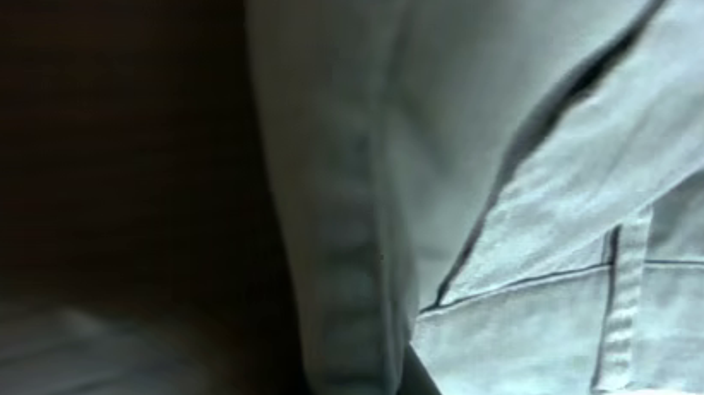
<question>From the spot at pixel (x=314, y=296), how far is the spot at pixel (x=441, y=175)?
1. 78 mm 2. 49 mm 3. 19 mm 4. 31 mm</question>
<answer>4</answer>
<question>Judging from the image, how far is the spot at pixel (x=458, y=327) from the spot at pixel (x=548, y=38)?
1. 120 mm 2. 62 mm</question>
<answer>2</answer>
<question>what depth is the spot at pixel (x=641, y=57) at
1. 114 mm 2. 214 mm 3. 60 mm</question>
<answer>1</answer>
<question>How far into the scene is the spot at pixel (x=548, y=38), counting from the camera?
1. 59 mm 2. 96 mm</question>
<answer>2</answer>
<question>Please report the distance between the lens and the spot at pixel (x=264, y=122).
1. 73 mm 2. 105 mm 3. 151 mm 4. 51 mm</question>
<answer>1</answer>
